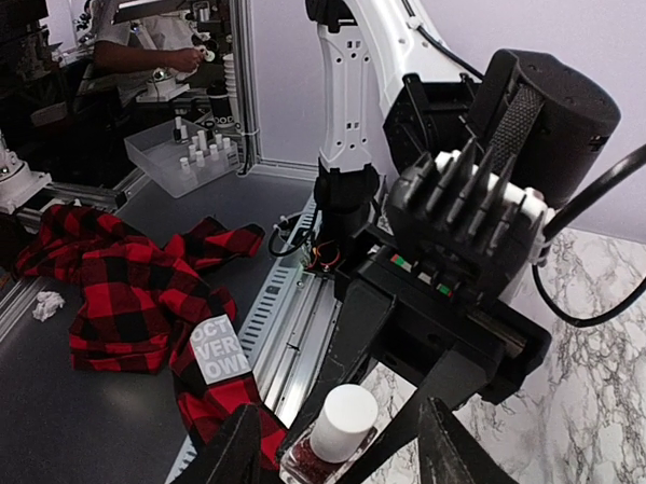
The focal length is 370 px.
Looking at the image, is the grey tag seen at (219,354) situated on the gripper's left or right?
left
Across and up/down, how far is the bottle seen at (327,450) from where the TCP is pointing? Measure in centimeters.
left by 0.4, then down by 1.9
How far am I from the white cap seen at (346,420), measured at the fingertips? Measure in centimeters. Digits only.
0.2
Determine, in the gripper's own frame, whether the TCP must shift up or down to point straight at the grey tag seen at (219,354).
down
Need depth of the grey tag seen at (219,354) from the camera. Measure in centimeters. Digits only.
36.4
